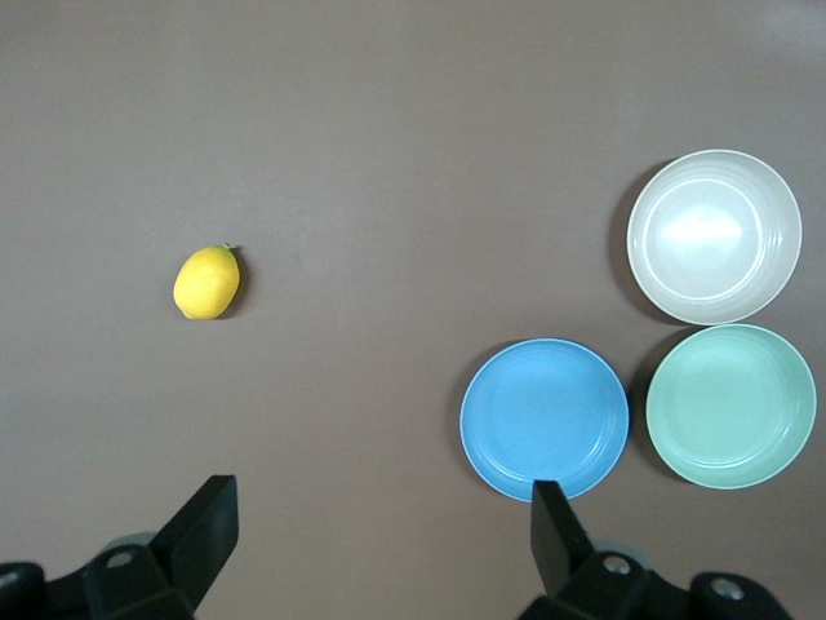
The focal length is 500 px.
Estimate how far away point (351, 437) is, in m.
0.610
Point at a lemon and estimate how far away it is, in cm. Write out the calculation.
Pixel: (208, 278)
Opposite edges: (201, 250), (211, 317)
Apparent size = sqrt((211 - 201)**2 + (317 - 250)**2) = 68 px
True size ~ 7.6 cm
Distance = focal length * true size / apparent size = 500 * 7.6 / 68 = 55.9 cm
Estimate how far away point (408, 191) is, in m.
0.586
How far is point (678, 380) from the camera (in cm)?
59.0
